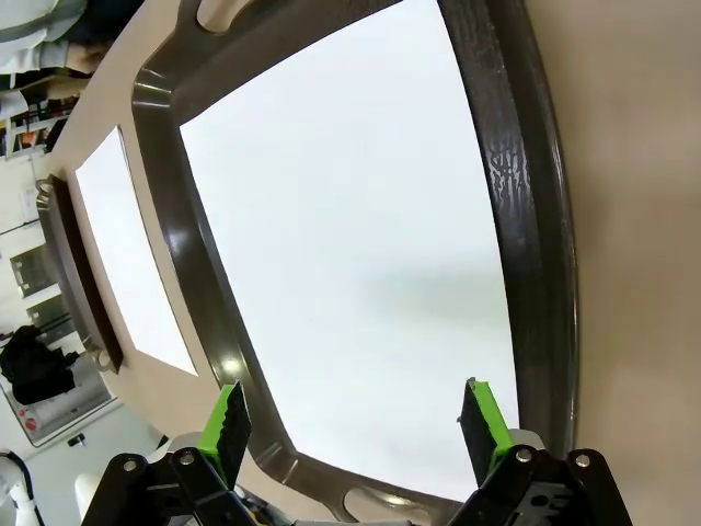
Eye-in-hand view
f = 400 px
Input: Could you check if the spot at pixel x=342, y=141 is closer to the camera than 40 cm? (Y/N)
Output: Y
Input: How far is the spot at pixel x=531, y=39 from where the picture was taken?
Output: Approx. 11.0 cm
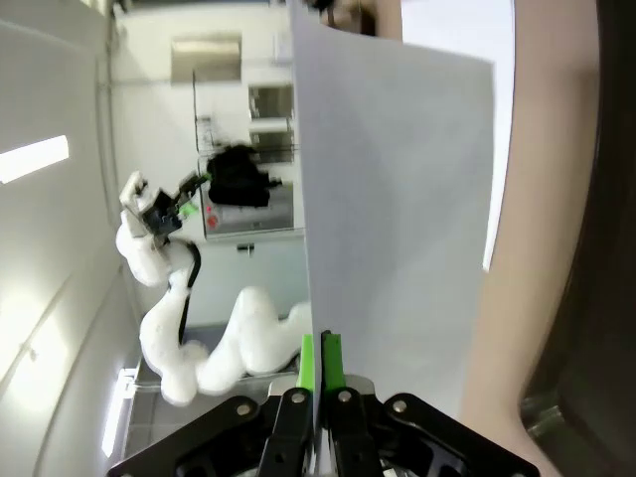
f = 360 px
Input: Could you check if the spot at pixel x=40, y=352 is closer to the camera than 500 cm? (Y/N)
Output: Y
Input: How far is the spot at pixel x=158, y=154 from where the picture was taken?
Output: Approx. 393.0 cm
